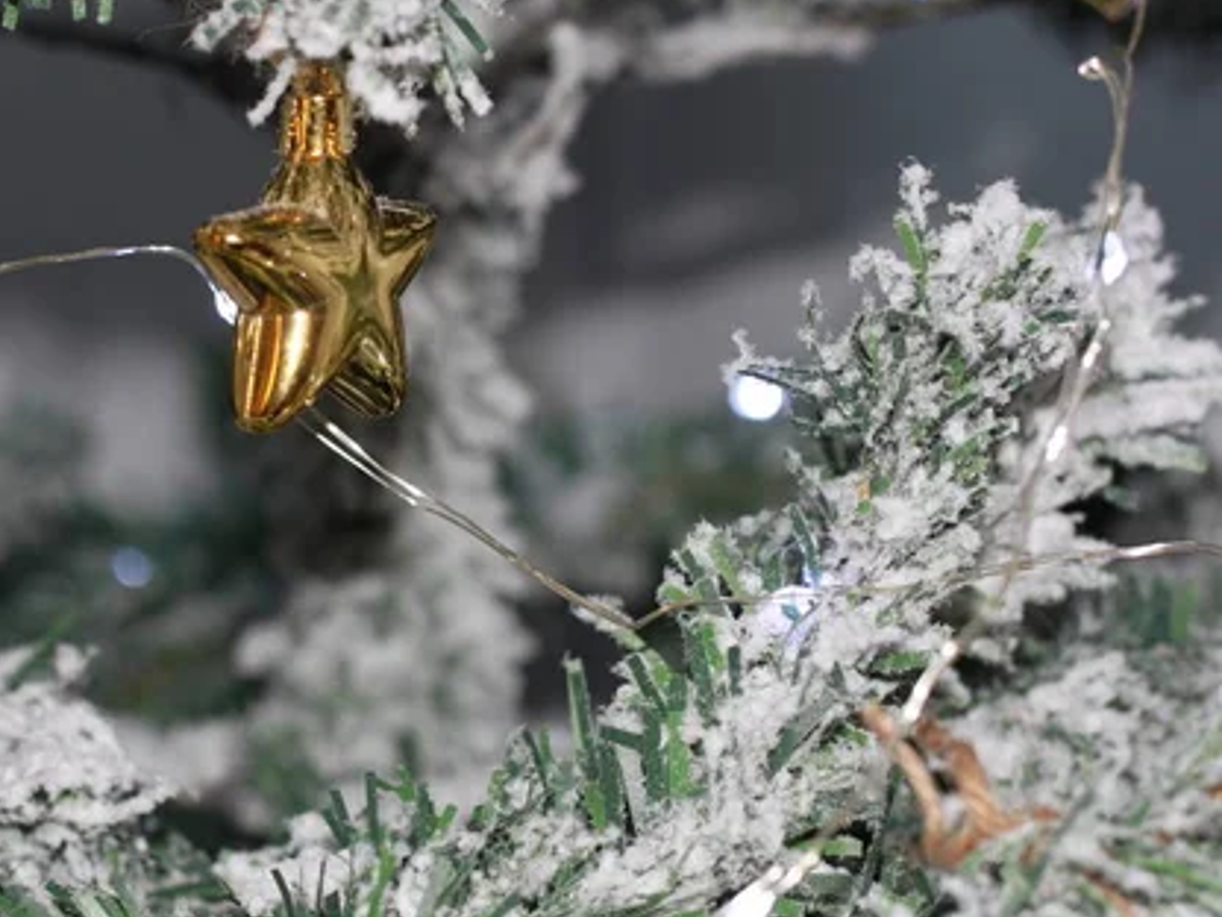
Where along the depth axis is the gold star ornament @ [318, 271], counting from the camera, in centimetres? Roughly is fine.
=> The gold star ornament @ [318, 271] sits about 39 cm away.
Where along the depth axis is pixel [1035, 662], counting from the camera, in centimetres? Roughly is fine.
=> Pixel [1035, 662] sits about 46 cm away.
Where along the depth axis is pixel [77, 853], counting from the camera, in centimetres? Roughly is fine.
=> Pixel [77, 853] sits about 45 cm away.
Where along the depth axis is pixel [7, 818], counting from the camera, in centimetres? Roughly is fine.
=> Pixel [7, 818] sits about 45 cm away.
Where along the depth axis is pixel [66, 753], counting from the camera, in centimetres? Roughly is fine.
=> Pixel [66, 753] sits about 45 cm away.
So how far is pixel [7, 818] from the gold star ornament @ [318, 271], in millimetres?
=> Around 114 mm, point to point.
